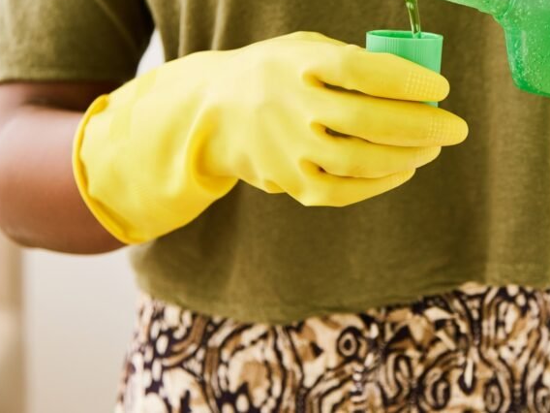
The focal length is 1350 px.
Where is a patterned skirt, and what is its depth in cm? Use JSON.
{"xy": [385, 356], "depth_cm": 93.9}
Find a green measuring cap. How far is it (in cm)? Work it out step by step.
Location: (408, 47)
Endpoints: (366, 34), (441, 56)
Apparent size = √((441 - 366)² + (56 - 34)²) = 78 px
Actual size ≈ 4.6 cm
Distance = focal length × actual size / apparent size = 1350 × 4.6 / 78 = 79.6 cm
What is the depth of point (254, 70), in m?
0.818
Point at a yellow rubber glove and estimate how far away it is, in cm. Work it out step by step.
Location: (258, 130)
Endpoints: (73, 163), (447, 91)
Apparent size = √((447 - 73)² + (163 - 91)²) = 381 px
Actual size ≈ 23.1 cm
Distance = focal length × actual size / apparent size = 1350 × 23.1 / 381 = 81.9 cm
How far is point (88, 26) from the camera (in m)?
0.967
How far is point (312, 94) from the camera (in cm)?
79.4
